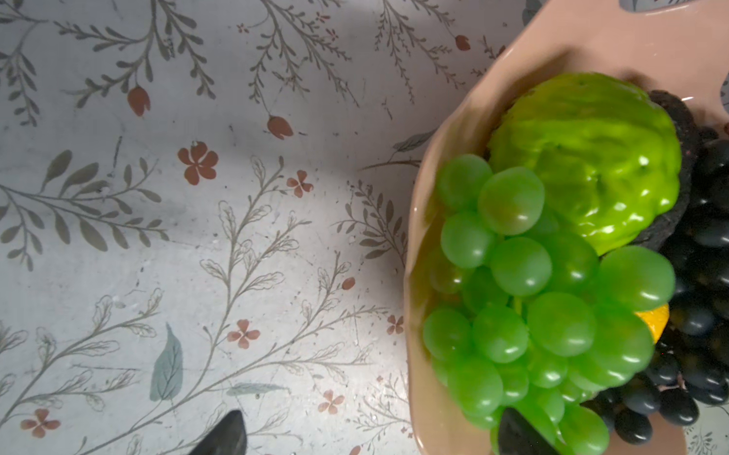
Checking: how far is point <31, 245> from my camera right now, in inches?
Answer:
5.3 in
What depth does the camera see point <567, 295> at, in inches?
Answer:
3.9 in
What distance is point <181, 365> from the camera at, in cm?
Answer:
15.6 cm
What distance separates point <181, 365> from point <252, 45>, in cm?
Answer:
14.3 cm
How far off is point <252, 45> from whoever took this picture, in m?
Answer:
0.152 m
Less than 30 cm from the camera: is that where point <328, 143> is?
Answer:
Yes
